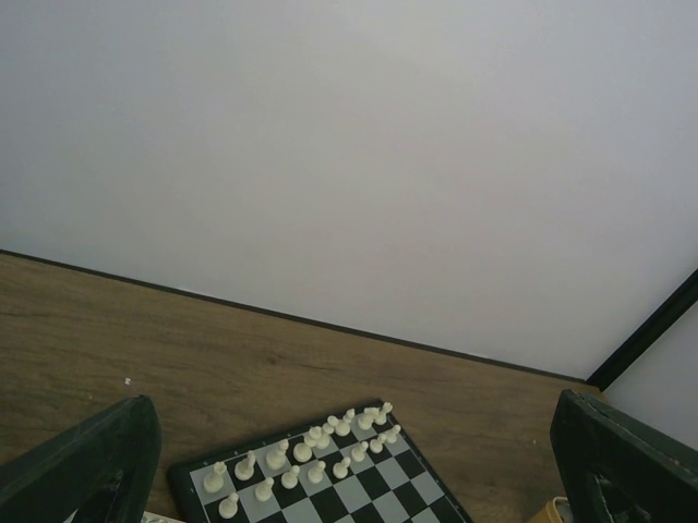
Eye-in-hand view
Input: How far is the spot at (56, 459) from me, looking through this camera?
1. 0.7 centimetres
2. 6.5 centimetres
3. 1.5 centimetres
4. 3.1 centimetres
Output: 2. 6.5 centimetres
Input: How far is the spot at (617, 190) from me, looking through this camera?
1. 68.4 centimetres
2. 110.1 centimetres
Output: 1. 68.4 centimetres
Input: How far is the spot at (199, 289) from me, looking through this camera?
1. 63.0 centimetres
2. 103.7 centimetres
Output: 1. 63.0 centimetres
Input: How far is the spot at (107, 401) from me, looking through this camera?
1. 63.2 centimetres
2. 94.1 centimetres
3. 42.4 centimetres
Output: 3. 42.4 centimetres
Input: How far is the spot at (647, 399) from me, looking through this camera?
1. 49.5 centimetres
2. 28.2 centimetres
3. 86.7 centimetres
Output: 3. 86.7 centimetres
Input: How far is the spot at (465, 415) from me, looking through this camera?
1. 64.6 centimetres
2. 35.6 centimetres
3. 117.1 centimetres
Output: 1. 64.6 centimetres
